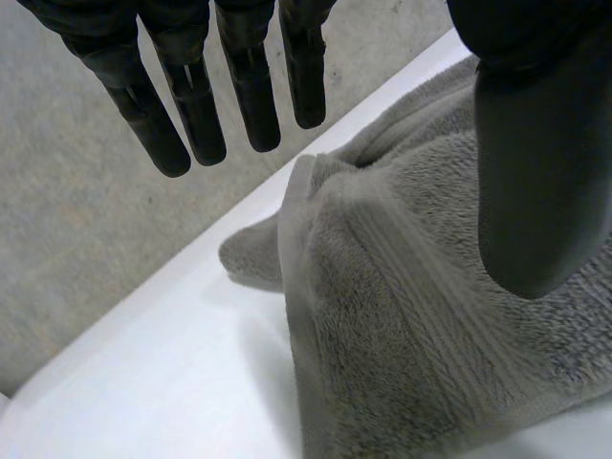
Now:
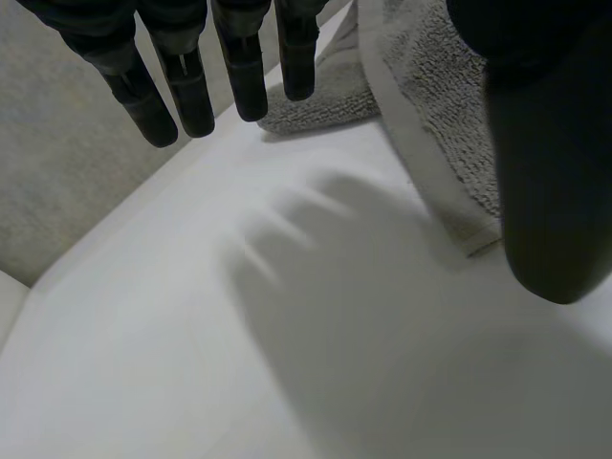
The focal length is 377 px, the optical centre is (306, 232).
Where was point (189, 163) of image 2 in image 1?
[173, 282]
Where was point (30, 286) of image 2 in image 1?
[10, 396]
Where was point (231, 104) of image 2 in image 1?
[220, 217]
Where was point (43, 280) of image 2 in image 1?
[24, 391]
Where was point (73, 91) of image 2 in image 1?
[75, 211]
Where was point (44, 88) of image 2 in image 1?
[50, 210]
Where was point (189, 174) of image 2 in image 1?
[170, 296]
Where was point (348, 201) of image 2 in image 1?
[281, 373]
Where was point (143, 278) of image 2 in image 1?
[109, 417]
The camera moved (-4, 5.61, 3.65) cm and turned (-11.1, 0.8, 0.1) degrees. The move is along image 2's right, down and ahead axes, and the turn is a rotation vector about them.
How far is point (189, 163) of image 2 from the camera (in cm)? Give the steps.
Same point in image 1: (173, 282)
Lens distortion: small
Without the rotation = (173, 282) rotated by (11.1, -0.8, -0.1) degrees = (168, 209)
Parallax in y = 209 - 163 = 46 px
Pixels from centre = 209 - 232 = -23 px
Depth = (focal length × move down - pixels from centre × move ahead) / parallax = (377 × 5.61 - (-23) × 3.65) / 46 = (2114.97 - (-83.95)) / 46 = 2198.92 / 46 = 47.8 cm
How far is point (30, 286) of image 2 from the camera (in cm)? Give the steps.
Same point in image 1: (10, 396)
Lens distortion: small
Without the rotation = (10, 396) rotated by (11.1, -0.8, -0.1) degrees = (20, 317)
Parallax in y = 317 - 286 = 31 px
Pixels from centre = 317 - 232 = 85 px
Depth = (focal length × move down - pixels from centre × move ahead) / parallax = (377 × 5.61 - 85 × 3.65) / 31 = (2114.97 - 310.25) / 31 = 1804.72 / 31 = 58.2 cm
